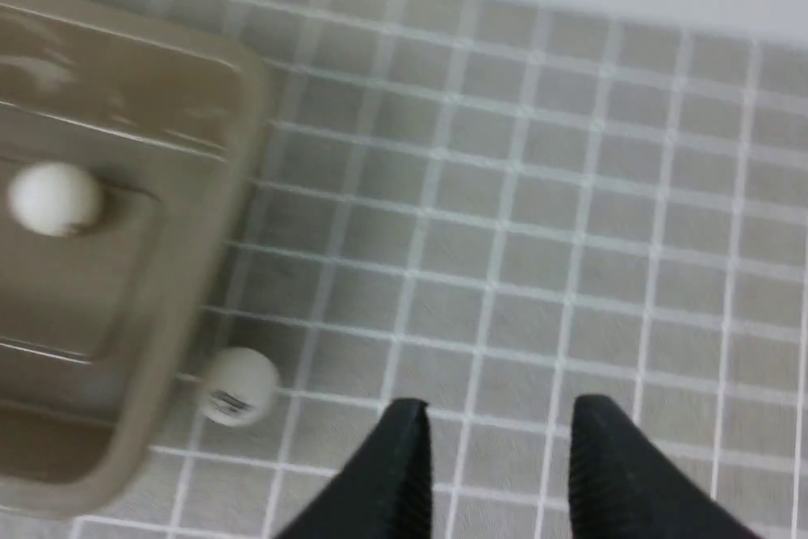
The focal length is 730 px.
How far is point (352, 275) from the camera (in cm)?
42.8
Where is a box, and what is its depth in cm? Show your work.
Position in the image: (186, 280)
Edge pixels: (106, 8), (106, 504)
Size in pixels = 504 − 8 = 496 px
Physical size ≈ 22.9 cm
Distance = focal length × physical size / size in pixels = 730 × 22.9 / 496 = 33.7 cm
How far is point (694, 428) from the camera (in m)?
0.423
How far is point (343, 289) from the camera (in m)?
0.425
